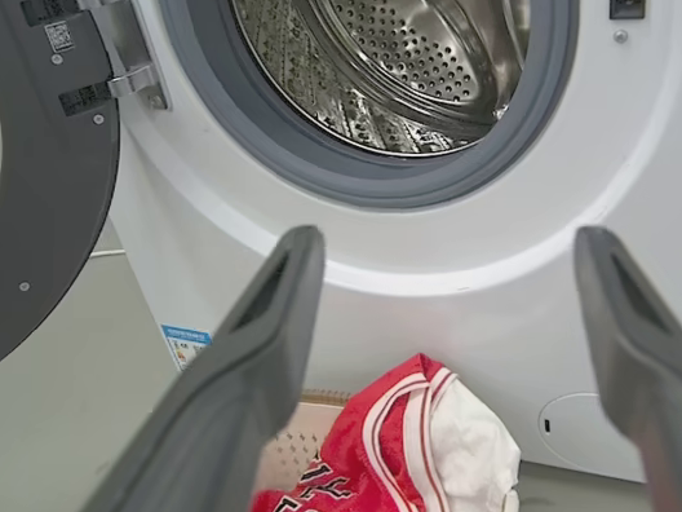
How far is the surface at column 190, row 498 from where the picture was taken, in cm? 7.2 cm
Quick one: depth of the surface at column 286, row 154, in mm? 583 mm
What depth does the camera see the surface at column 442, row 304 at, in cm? 56.5 cm
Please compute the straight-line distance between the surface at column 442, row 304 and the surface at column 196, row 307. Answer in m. 0.293 m
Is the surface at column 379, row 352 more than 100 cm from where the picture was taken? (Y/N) N
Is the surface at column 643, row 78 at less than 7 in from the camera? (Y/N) N
